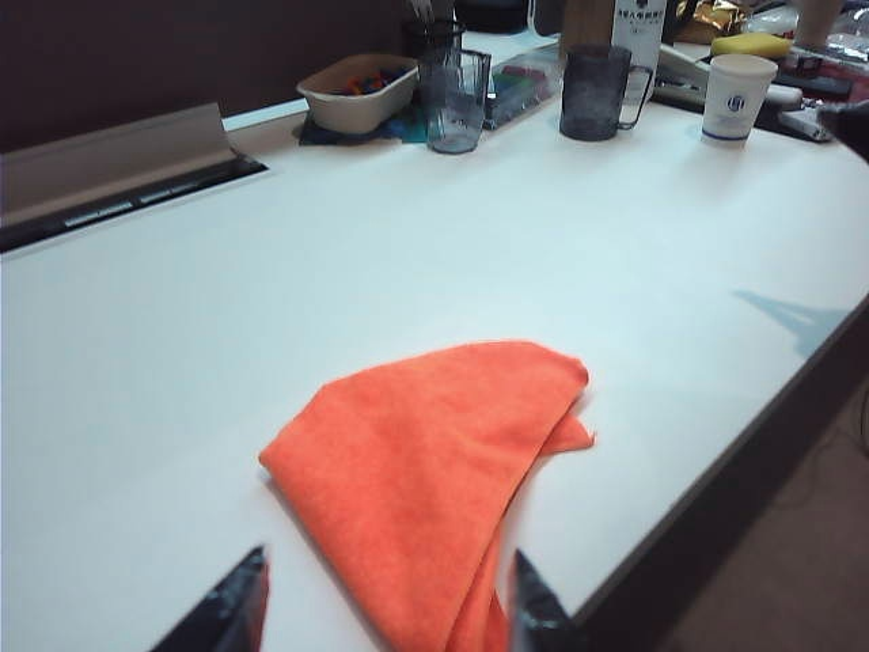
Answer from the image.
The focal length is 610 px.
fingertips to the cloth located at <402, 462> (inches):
9.8
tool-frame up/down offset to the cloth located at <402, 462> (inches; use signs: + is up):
-5.9
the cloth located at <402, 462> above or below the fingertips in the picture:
above
